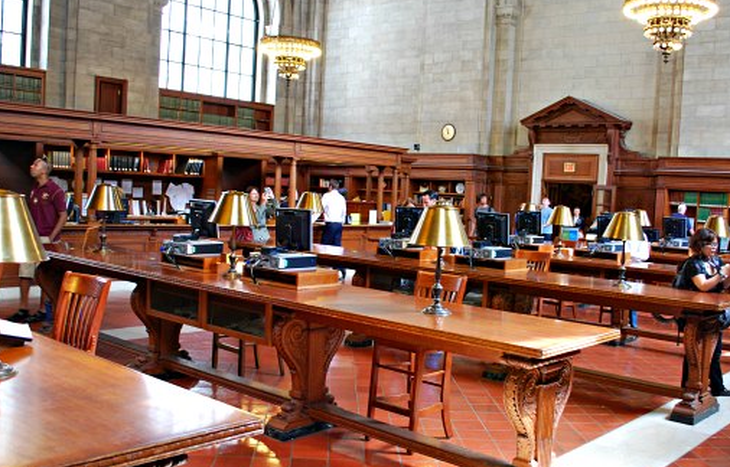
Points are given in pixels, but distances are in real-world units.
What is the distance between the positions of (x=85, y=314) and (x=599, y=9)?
13.5 m

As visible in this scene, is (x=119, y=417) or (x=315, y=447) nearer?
(x=119, y=417)

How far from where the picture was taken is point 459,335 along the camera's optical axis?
11.6ft

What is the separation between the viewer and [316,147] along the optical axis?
13898mm

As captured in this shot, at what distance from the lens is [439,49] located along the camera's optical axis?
16.6 m

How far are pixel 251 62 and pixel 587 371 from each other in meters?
14.0

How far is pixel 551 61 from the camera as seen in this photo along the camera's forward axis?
50.7 ft

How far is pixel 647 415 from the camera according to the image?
17.5 feet

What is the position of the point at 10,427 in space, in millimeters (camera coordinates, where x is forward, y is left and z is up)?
(2025, 912, -500)

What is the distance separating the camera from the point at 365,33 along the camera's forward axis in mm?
18179

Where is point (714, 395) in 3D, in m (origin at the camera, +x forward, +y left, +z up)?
(5.94, -2.69, -1.25)

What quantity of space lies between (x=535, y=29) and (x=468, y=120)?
224 centimetres

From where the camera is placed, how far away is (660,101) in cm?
1383

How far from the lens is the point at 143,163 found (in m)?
13.9

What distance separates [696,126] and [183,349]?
10.1m

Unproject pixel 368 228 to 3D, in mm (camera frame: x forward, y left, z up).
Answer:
(13998, -66, 89)

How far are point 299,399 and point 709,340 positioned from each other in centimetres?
283

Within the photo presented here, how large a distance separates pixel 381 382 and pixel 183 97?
472 inches

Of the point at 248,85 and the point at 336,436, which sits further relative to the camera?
the point at 248,85

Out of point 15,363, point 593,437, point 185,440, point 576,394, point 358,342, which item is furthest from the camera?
point 358,342

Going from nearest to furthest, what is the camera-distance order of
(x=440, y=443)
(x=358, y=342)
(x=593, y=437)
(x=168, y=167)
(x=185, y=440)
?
(x=185, y=440)
(x=440, y=443)
(x=593, y=437)
(x=358, y=342)
(x=168, y=167)

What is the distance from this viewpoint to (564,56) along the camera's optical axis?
15.3m
